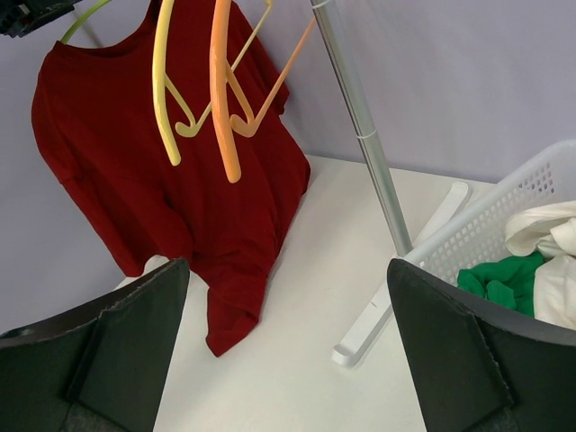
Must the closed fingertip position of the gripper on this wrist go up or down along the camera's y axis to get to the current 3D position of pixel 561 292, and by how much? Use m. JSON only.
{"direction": "down", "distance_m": 0.053}

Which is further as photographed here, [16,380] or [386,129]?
[386,129]

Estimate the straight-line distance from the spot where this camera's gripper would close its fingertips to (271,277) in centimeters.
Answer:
50.9

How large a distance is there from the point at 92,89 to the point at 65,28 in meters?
0.28

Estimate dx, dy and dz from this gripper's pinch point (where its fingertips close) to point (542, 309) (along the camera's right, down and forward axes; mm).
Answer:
(247, 68, 192)

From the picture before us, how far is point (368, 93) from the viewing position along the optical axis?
0.65 metres

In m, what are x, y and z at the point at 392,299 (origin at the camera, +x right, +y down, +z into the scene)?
(0.041, 0.032, 0.144)

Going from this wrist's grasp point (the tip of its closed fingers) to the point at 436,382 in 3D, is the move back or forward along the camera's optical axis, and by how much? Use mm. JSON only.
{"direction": "back", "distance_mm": 47}

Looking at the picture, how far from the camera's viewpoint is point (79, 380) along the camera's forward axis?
2.87 inches

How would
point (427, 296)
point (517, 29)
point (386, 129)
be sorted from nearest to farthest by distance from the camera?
point (427, 296) → point (517, 29) → point (386, 129)

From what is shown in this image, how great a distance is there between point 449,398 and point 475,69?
1.730ft

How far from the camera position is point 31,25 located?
1.350ft

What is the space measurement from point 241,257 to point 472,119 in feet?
1.46

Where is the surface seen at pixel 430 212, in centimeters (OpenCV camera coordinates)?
(24.3, -1.2, 61.5)

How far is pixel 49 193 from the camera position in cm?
71.4

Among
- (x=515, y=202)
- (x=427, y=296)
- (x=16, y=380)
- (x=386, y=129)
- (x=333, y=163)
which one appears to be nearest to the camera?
(x=16, y=380)

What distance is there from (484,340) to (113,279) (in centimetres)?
91.8

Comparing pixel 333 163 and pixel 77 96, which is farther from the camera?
pixel 333 163

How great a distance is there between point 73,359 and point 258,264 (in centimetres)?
55.7

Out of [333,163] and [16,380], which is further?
[333,163]

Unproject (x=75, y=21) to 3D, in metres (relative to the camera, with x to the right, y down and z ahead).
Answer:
(-0.415, -0.381, 0.667)

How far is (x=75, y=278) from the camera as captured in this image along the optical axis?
790 millimetres

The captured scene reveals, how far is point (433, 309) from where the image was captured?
103 mm

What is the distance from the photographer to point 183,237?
0.61 meters

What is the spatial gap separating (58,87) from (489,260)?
63.5 centimetres

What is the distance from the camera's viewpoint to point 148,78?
1.765 ft

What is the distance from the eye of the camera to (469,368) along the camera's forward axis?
8.3 cm
